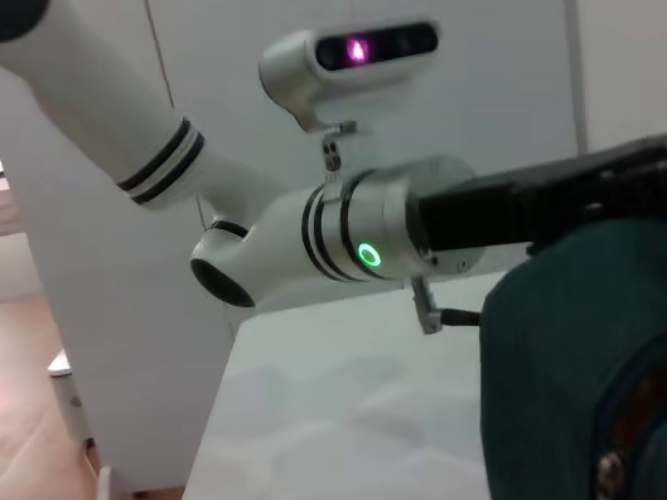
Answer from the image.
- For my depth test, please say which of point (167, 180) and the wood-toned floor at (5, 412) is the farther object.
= wood-toned floor at (5, 412)
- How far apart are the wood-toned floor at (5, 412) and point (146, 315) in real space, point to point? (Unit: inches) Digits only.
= 41
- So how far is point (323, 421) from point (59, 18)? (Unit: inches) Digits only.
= 12
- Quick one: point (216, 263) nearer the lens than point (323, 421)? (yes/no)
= Yes
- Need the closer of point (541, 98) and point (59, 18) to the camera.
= point (59, 18)
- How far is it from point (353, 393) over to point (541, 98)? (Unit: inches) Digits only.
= 37
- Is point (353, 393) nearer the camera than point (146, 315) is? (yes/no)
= Yes
